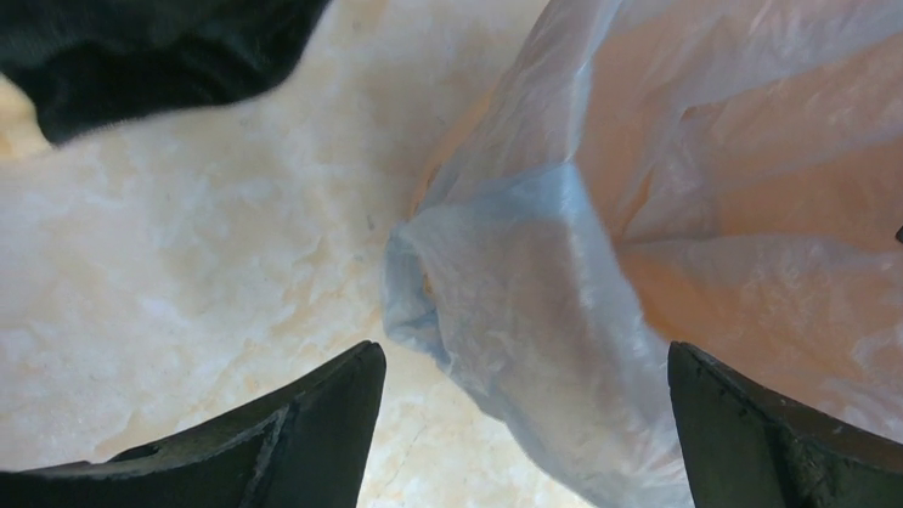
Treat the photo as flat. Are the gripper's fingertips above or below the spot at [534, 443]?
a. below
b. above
b.
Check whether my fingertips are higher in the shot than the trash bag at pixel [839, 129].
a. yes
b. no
b.
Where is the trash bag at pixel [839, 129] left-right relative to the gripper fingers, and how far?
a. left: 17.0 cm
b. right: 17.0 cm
b.
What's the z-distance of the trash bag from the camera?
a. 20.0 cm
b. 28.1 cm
b.
